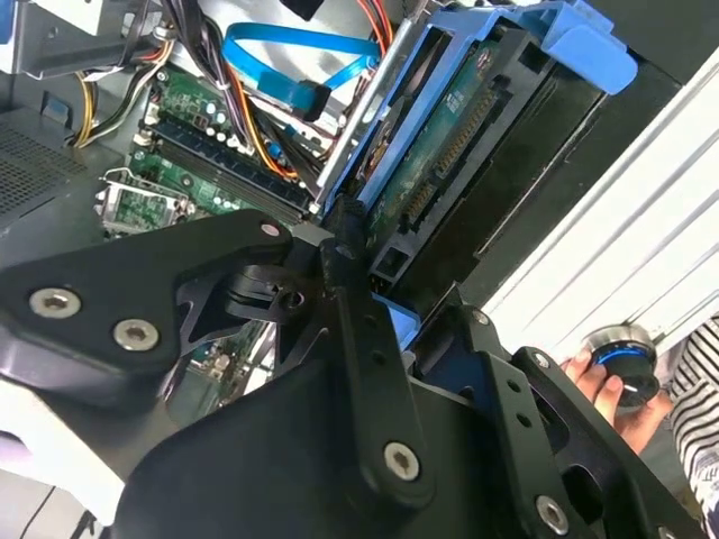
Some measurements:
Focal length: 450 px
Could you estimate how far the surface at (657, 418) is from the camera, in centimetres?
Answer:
About 42.6 cm
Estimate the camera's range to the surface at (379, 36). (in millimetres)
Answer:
About 239 mm
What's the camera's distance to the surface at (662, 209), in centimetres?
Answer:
About 37.1 cm
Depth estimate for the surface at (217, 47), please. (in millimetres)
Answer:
About 270 mm
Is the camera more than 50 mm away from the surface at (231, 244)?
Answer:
Yes
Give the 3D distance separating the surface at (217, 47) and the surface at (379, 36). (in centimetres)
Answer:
About 10.2 cm
